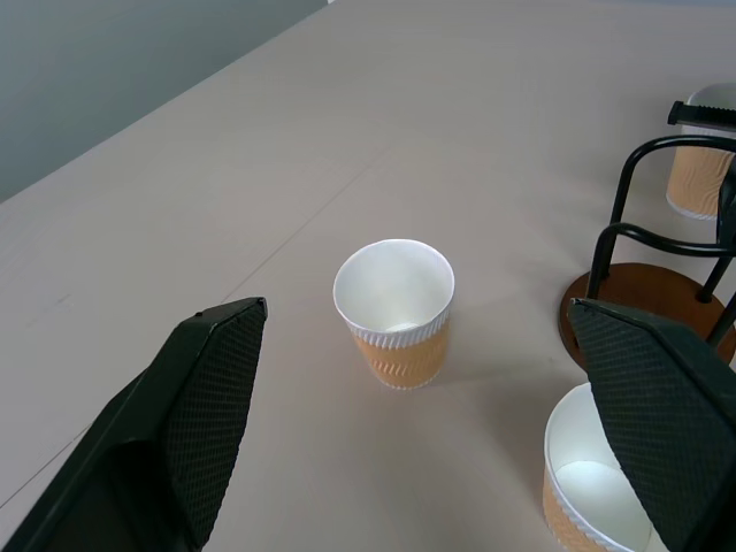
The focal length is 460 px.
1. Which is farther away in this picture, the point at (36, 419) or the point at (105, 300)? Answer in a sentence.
When the point at (36, 419) and the point at (105, 300) are compared by camera distance, the farther is the point at (105, 300).
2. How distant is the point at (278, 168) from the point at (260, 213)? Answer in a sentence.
The estimated distance from the point at (278, 168) to the point at (260, 213) is 7.2 centimeters.
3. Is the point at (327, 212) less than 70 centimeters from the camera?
Yes
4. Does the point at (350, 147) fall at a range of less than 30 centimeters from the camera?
No
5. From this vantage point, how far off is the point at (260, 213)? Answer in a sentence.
The z-distance from the camera to the point at (260, 213) is 47.1 centimeters.
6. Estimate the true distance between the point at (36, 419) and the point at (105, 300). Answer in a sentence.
The straight-line distance between the point at (36, 419) and the point at (105, 300) is 11.9 centimeters.
